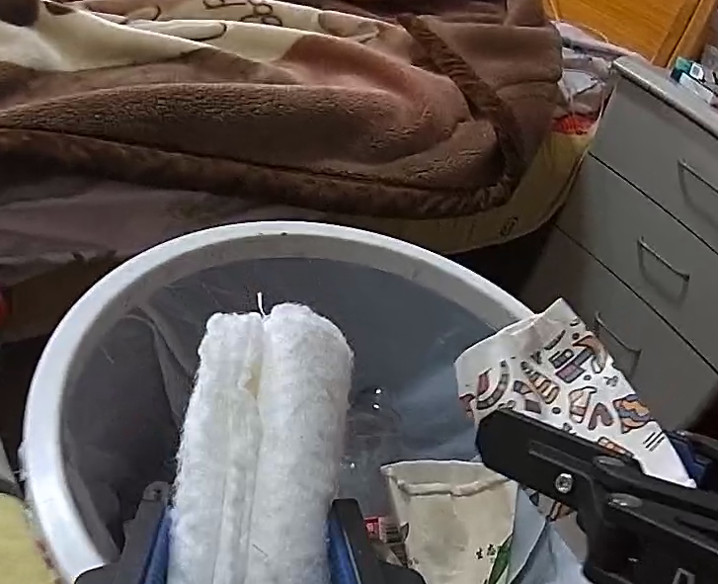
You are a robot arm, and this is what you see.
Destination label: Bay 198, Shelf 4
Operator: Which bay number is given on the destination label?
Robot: The label gives bay 198.
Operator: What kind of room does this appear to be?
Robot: It appears to be a bedroom.
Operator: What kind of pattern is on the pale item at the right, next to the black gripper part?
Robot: It has a pattern of small, colourful, doodle-like shapes.
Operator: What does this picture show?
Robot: Gripper jaws, one pair holding a fluffy white object, are over a round white-rimmed bin beside a bed with a brown blanket and a grey set of drawers.
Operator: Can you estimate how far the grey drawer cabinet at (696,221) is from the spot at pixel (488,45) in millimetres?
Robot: 377 millimeters
